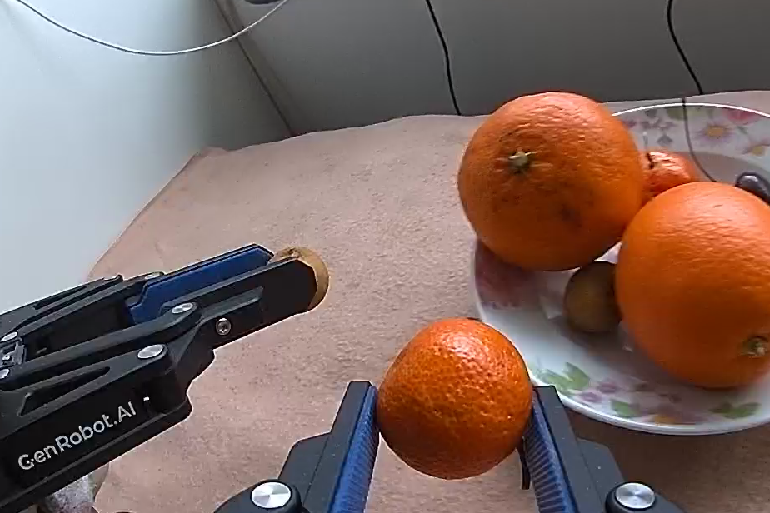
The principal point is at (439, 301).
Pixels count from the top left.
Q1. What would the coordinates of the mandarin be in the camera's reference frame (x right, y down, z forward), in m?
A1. (0.002, 0.026, 0.101)

